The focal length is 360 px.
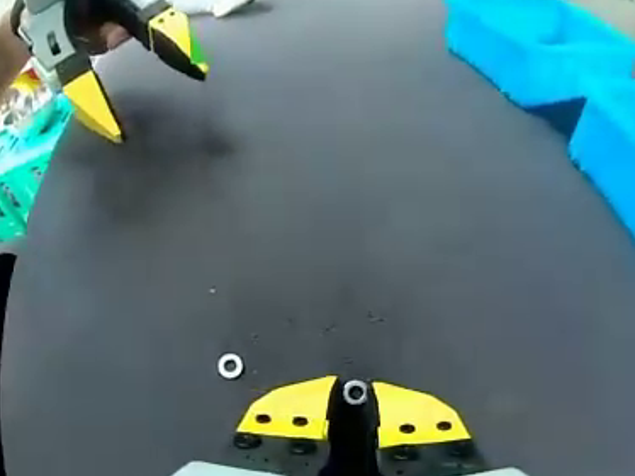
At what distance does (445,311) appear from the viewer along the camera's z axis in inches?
5.33

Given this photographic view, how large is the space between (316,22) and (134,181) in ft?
0.796

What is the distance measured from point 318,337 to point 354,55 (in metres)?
0.229

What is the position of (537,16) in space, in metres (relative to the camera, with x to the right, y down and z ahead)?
(0.213, -0.218, 0.254)

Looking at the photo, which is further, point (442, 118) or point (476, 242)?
point (442, 118)

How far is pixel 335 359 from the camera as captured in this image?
12.9cm

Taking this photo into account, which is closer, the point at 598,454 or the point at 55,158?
the point at 598,454

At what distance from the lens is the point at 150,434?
11.4 centimetres

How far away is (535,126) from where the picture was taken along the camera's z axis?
200mm

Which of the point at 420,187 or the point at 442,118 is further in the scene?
the point at 442,118

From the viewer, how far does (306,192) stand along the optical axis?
17.8 centimetres

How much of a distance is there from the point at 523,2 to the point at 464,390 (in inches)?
13.24

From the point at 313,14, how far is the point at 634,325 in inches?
15.34

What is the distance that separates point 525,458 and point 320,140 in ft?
0.617

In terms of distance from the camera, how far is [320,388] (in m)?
0.097

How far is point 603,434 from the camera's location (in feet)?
0.303

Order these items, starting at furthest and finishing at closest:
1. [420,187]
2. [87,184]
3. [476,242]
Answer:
[87,184] > [420,187] > [476,242]

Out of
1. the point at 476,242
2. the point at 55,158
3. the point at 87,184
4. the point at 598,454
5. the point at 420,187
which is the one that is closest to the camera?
the point at 598,454

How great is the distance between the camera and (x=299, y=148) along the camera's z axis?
0.199 metres

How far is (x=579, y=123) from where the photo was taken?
0.163 m

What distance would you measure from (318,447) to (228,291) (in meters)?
0.093

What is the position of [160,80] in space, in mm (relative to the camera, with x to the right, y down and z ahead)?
(-141, -133, 270)

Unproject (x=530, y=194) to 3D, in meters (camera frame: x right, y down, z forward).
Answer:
(0.113, -0.022, 0.167)
